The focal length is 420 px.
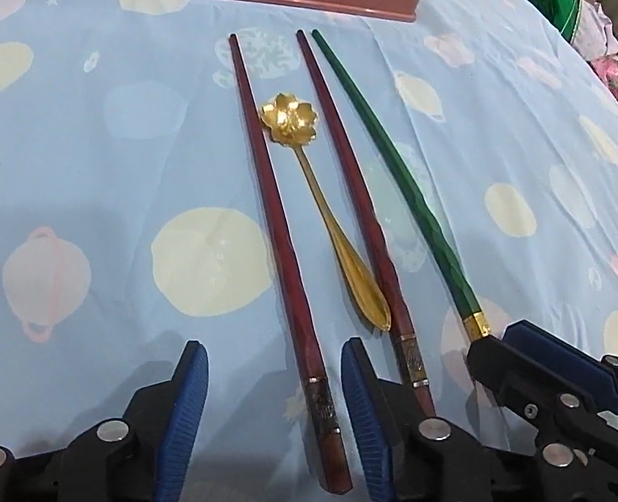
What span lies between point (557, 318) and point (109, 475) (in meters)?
0.20

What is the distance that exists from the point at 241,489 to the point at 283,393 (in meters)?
0.04

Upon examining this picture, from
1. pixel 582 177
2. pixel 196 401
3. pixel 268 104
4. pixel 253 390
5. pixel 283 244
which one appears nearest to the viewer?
pixel 196 401

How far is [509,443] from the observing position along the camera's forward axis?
14.3cm

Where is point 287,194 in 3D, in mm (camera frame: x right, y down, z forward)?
(-9, -24, 178)

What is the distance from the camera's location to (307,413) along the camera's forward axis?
133mm

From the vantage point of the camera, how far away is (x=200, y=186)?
0.551ft

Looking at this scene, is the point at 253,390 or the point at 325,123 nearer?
the point at 253,390

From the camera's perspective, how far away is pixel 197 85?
19.9cm

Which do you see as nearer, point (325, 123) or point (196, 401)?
point (196, 401)

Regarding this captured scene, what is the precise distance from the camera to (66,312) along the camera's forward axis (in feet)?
0.42

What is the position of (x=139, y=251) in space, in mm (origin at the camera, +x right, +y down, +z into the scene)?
(-62, 0, 147)

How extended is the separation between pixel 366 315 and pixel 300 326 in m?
0.03

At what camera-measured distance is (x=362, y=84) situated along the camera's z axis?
0.23 metres

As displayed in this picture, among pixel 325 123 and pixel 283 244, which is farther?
pixel 325 123

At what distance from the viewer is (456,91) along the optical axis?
0.838ft

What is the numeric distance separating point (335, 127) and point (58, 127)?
0.441ft

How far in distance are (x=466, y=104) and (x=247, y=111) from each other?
145mm

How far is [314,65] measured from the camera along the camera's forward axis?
0.749 feet

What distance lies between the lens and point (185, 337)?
0.14 meters

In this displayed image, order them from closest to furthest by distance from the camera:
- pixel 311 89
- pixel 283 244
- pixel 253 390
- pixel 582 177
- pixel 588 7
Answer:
pixel 253 390 → pixel 283 244 → pixel 311 89 → pixel 582 177 → pixel 588 7

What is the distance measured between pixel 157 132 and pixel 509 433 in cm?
19.8

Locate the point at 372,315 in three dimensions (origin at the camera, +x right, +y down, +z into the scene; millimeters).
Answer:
(23, 24, 154)
